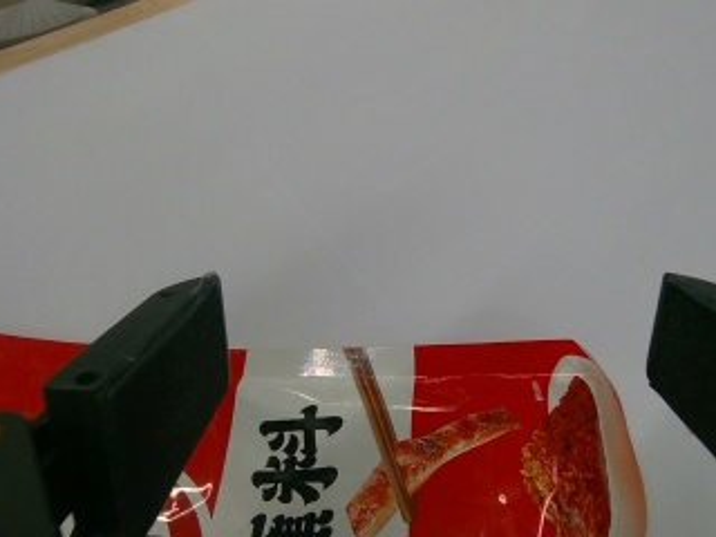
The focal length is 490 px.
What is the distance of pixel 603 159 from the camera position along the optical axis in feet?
0.713

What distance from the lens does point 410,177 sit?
22.3 cm

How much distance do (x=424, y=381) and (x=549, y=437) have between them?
0.039 meters

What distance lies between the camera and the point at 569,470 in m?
0.123

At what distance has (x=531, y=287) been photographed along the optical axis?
18.0cm

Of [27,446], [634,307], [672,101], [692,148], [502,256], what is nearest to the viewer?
[27,446]

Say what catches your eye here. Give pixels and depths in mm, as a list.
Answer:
- red snack packet [470,448]: 131 mm

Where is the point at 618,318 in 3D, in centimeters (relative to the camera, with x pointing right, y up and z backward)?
(9.3, -1.8, -16.8)

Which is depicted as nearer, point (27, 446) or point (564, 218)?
point (27, 446)

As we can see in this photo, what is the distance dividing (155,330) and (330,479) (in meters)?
0.080

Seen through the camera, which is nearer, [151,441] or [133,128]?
[151,441]

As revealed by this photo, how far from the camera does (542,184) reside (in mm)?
212

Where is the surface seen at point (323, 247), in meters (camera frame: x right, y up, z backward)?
(-0.014, 0.009, -0.203)

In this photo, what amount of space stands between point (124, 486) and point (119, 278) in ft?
0.515

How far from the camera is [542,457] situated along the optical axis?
4.94 inches

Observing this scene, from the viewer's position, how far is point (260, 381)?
0.533 feet

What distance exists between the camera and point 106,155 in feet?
0.847

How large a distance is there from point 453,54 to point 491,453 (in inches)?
9.30
